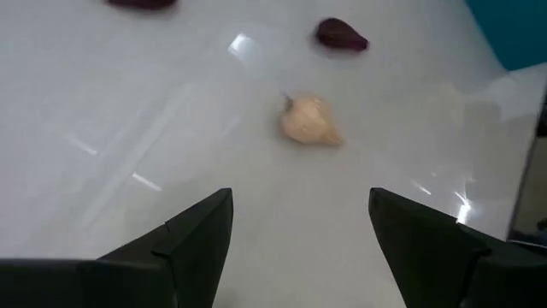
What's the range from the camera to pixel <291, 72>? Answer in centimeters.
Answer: Roughly 27.0 cm from the viewpoint.
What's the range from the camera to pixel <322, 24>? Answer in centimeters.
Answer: Roughly 27.2 cm from the viewpoint.
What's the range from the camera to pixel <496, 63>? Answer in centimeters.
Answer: Roughly 37.3 cm from the viewpoint.
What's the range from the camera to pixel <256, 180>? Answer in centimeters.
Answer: Roughly 24.4 cm from the viewpoint.
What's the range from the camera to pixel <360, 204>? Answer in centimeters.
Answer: Roughly 27.4 cm from the viewpoint.
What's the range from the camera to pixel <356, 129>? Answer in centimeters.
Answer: Roughly 28.5 cm from the viewpoint.
